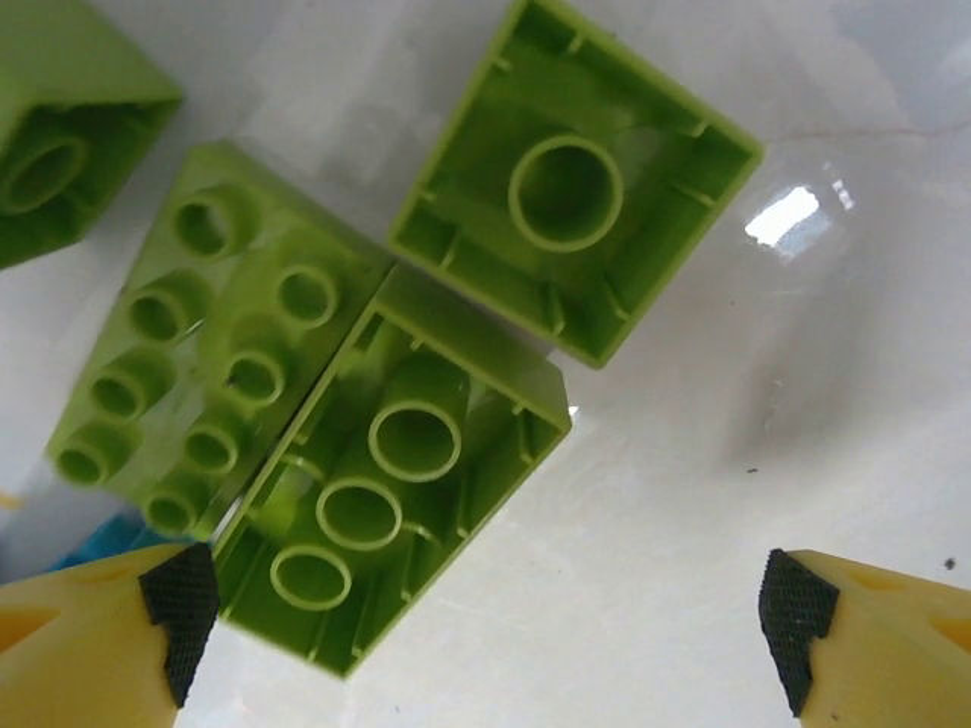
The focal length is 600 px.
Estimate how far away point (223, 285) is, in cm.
8.8
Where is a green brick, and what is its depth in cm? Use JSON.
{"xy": [578, 175], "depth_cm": 8.0}
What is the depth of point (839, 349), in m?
0.098
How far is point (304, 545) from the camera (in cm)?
9.7
